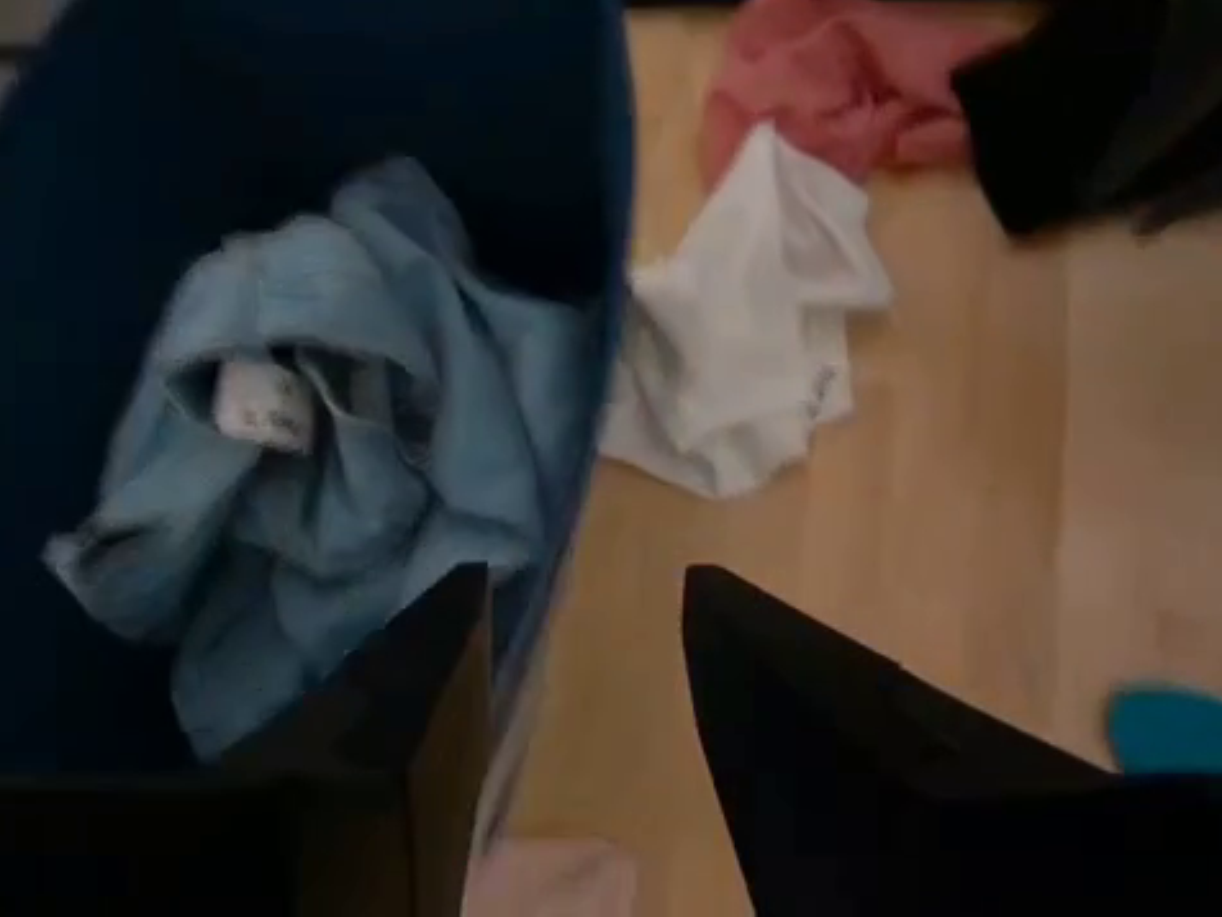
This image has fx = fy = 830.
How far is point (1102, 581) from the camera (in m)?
0.423
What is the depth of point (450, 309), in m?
0.399
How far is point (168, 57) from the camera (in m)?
0.426
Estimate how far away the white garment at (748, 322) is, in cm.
51.2
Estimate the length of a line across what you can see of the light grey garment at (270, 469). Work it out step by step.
Real size ≈ 24.5 cm
Edge pixels: (69, 587), (554, 303)
Apparent size = √((554 - 69)² + (587 - 303)²) = 562 px
